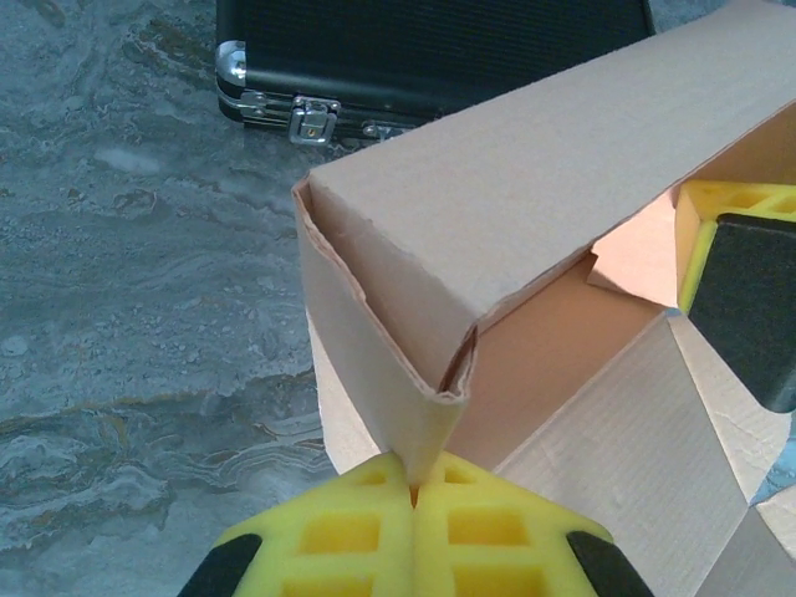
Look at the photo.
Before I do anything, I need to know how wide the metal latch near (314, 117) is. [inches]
about 1.0 in
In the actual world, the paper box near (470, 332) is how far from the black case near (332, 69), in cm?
about 23.9 cm
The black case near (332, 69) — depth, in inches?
about 10.2 in
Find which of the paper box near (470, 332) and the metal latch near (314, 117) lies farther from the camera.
the metal latch
